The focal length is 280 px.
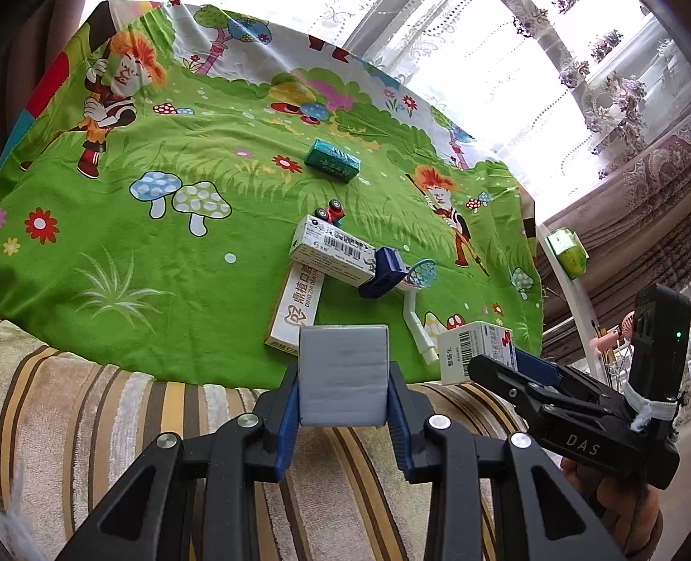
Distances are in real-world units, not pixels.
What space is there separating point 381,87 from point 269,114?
11.66 inches

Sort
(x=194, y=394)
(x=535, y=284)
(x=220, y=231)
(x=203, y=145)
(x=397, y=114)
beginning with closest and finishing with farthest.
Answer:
1. (x=194, y=394)
2. (x=220, y=231)
3. (x=203, y=145)
4. (x=535, y=284)
5. (x=397, y=114)

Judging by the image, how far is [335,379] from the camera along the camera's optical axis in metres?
0.099

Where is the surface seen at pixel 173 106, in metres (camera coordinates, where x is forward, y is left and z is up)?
(0.278, 0.237, 0.247)

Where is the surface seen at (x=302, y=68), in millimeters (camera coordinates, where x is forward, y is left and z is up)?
(429, 82, 420)

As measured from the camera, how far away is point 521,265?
50.9 centimetres

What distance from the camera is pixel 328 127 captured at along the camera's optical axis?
0.454 meters

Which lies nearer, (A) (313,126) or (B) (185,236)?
(B) (185,236)

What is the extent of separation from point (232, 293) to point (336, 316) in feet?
0.306

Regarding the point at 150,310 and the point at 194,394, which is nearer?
the point at 194,394

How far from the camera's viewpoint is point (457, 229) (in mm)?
507

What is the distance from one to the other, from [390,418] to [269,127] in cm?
40.9

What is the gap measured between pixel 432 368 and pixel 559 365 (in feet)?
0.446

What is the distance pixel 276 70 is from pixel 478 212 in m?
0.491

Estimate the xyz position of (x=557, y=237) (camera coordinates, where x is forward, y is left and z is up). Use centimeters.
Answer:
(64.3, -62.4, 13.7)

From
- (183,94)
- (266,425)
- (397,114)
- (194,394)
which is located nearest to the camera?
(266,425)

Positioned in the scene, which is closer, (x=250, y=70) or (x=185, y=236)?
(x=185, y=236)

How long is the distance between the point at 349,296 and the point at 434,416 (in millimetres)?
195

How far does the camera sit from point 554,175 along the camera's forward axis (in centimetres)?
73.2

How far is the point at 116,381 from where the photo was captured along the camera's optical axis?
96 mm

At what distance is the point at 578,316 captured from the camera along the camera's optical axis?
51.1 cm

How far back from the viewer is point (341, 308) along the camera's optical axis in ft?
0.833

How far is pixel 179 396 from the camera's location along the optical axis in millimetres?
112
